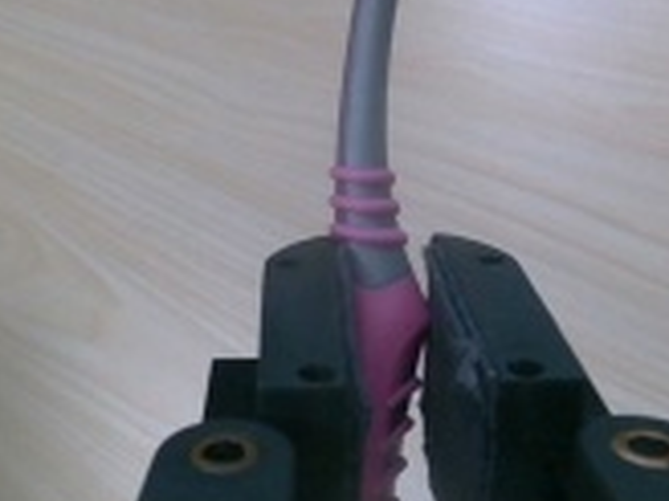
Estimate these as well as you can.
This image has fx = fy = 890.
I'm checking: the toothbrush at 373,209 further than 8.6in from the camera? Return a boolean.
False
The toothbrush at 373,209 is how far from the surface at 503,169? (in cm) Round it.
25cm
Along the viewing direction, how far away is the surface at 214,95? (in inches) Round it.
16in
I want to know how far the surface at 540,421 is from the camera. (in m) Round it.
0.08m
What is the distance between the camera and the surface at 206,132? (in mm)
400mm
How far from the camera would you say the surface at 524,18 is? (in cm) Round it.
39cm
